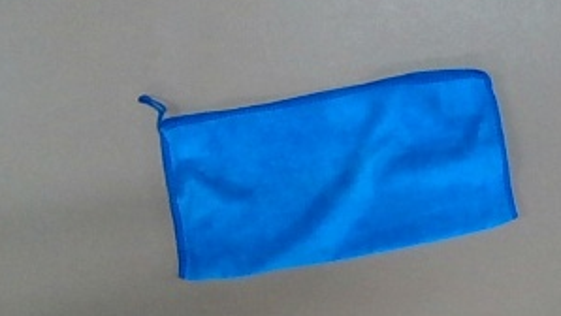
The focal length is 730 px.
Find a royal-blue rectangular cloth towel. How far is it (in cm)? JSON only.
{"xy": [379, 166], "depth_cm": 62.9}
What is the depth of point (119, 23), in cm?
61.6
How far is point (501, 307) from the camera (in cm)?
65.2
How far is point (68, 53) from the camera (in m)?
0.619
